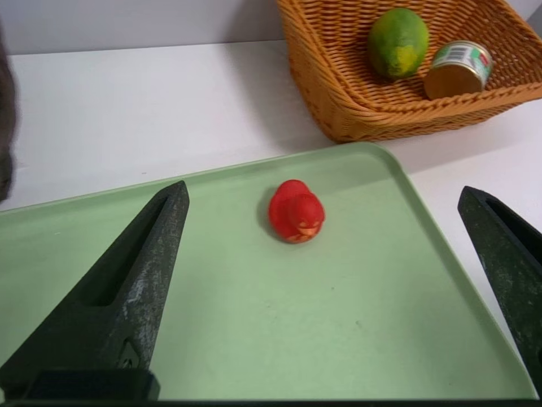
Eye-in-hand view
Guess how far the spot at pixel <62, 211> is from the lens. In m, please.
roughly 0.271 meters
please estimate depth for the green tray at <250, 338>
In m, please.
roughly 0.255 meters
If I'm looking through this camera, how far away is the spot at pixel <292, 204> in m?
roughly 0.275 meters
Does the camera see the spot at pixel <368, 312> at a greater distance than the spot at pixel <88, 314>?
yes
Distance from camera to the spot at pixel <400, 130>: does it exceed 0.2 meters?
yes
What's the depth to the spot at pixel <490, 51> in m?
roughly 0.423 meters
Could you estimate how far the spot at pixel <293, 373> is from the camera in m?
roughly 0.249 meters
